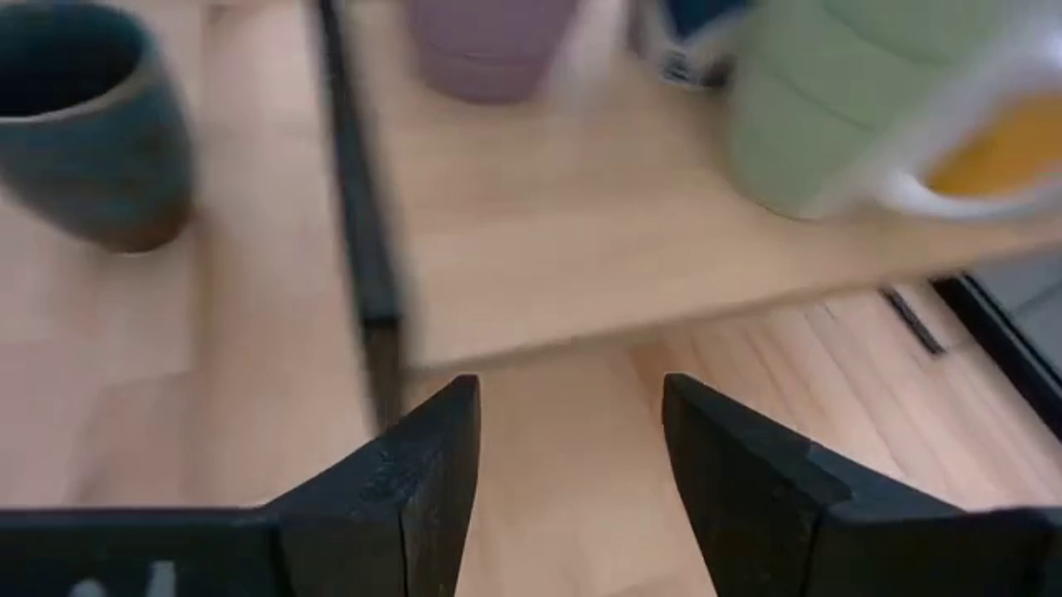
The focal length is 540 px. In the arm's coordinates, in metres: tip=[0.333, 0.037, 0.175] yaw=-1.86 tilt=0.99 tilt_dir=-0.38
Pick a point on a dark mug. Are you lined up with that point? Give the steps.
Dark mug: pixel (93, 131)
Where the gripper would land, going straight down: (494, 564)
Offset right in the picture ≈ -0.198 m
Offset up in the picture ≈ 0.154 m
Picture right, in the arm's axes = (cos(yaw), sin(yaw)) = (cos(-1.86), sin(-1.86)) = (-0.285, -0.958)
Picture up, in the arm's axes = (-sin(yaw), cos(yaw)) = (0.958, -0.285)
Move = offset right * picture right + offset up * picture up = -0.198 * (-0.285, -0.958) + 0.154 * (0.958, -0.285) = (0.204, 0.146) m
New position = tip + move = (0.333, 0.037) + (0.204, 0.146) = (0.537, 0.183) m
Distance to move = sqrt(0.204^2 + 0.146^2) = 0.251 m
Lined up (within 0.02 m)? 0.251 >= 0.02, so no
